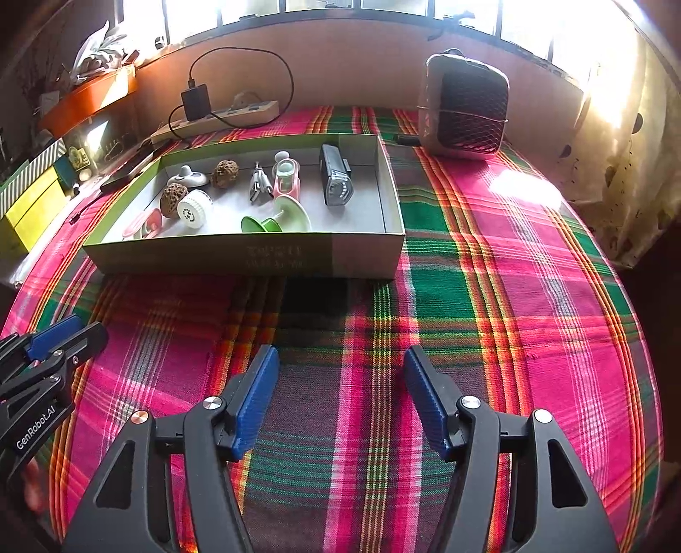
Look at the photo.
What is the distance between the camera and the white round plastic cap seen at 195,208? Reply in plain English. By my estimate, the white round plastic cap seen at 195,208 is 7 inches from the camera.
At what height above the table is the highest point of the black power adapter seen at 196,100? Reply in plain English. The top of the black power adapter seen at 196,100 is 3 inches above the table.
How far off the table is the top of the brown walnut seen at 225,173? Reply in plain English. Measured up from the table, the highest point of the brown walnut seen at 225,173 is at 1 inch.
